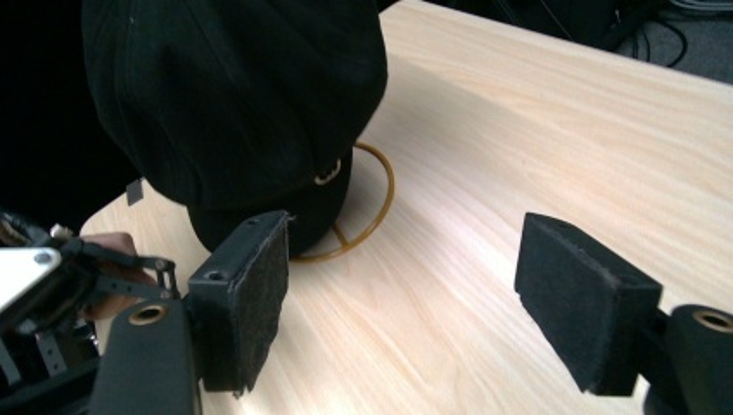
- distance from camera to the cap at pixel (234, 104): 21.3 centimetres
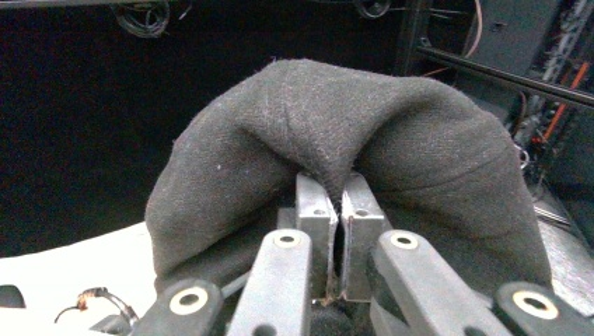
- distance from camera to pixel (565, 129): 149.7 centimetres
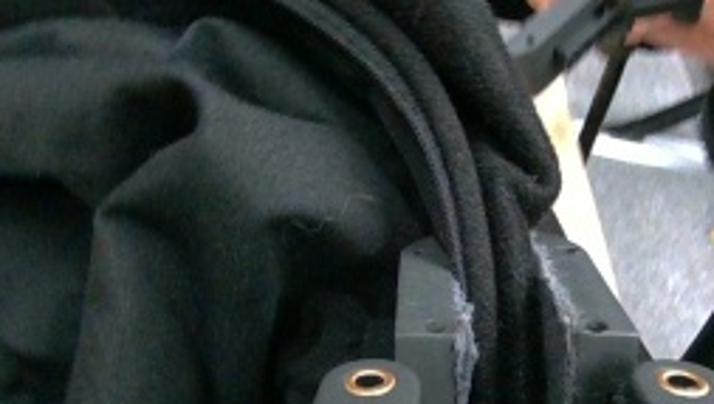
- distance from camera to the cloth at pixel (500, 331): 9.1 centimetres
